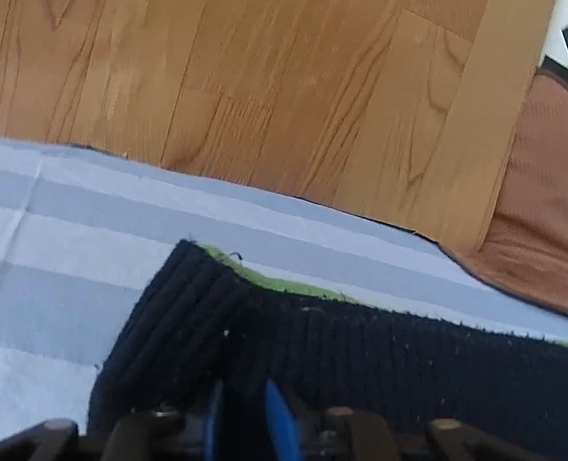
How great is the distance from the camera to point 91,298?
8.85 inches

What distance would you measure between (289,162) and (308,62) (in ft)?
0.341

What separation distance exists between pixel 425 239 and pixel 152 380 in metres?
0.464

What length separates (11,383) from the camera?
0.516 ft

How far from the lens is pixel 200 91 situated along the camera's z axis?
445 millimetres

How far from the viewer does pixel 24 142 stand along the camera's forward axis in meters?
0.391

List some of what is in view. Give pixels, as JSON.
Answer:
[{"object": "dark knit", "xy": [366, 370]}]

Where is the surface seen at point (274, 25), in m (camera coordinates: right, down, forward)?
(-0.006, -0.196, 0.435)

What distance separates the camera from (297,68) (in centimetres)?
45.7

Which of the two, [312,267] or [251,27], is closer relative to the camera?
[312,267]

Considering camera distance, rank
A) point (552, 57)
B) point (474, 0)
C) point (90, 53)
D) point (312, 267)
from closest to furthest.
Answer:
point (312, 267)
point (90, 53)
point (474, 0)
point (552, 57)

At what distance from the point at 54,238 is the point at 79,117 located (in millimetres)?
203

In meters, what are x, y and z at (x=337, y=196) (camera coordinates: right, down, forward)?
(0.057, -0.037, 0.520)

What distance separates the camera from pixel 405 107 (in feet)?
1.624

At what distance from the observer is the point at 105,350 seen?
7.72 inches

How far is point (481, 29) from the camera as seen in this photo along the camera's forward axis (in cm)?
47.3

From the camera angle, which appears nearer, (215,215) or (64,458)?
(64,458)

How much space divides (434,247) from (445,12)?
259 millimetres
